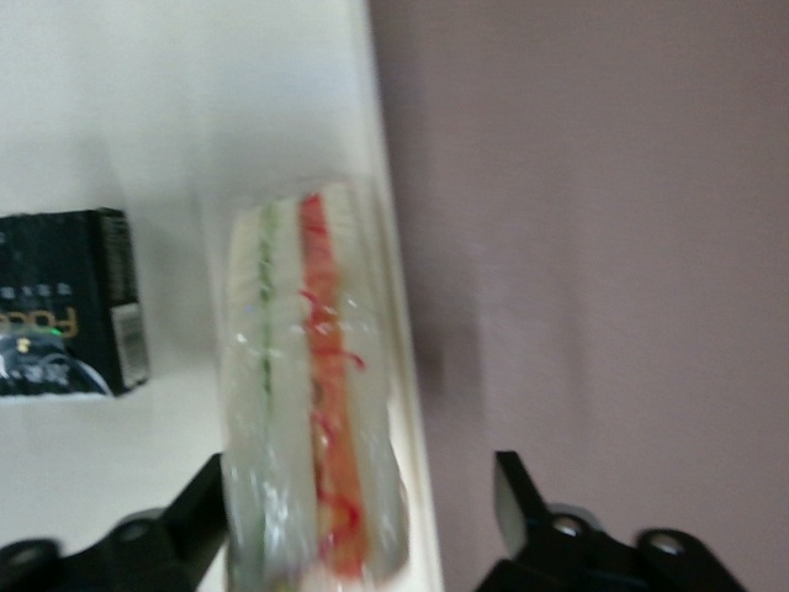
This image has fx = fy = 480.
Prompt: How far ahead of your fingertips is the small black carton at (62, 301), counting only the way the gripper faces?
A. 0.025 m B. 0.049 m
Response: A.

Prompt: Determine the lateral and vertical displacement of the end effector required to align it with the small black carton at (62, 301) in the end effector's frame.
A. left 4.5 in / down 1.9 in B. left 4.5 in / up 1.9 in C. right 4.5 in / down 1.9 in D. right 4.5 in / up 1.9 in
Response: B.

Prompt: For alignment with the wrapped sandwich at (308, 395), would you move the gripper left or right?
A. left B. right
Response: A.

